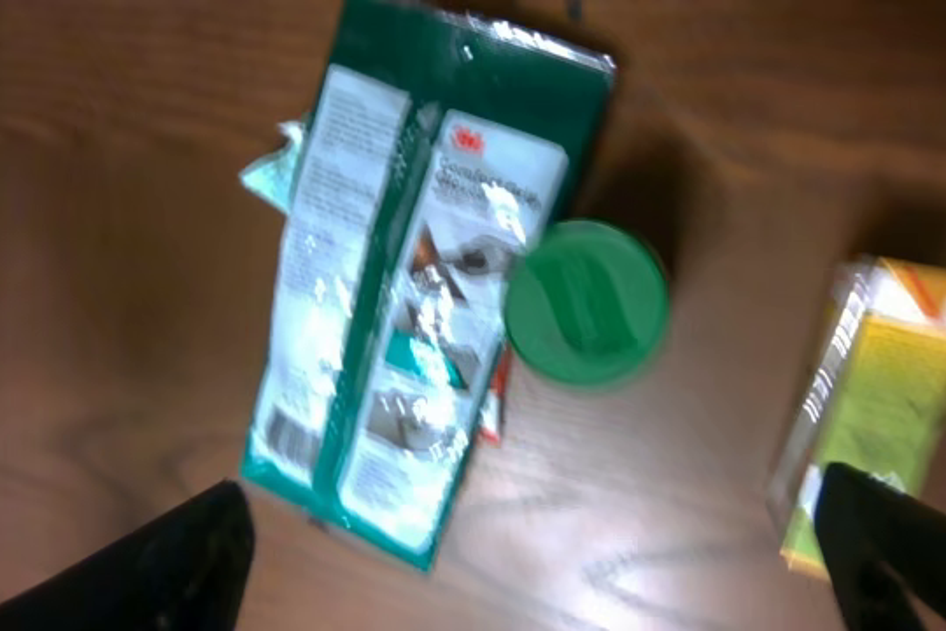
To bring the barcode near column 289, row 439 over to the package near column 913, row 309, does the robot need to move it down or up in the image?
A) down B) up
B)

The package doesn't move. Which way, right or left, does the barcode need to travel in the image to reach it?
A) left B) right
B)

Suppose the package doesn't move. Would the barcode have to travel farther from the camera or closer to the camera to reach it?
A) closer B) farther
A)

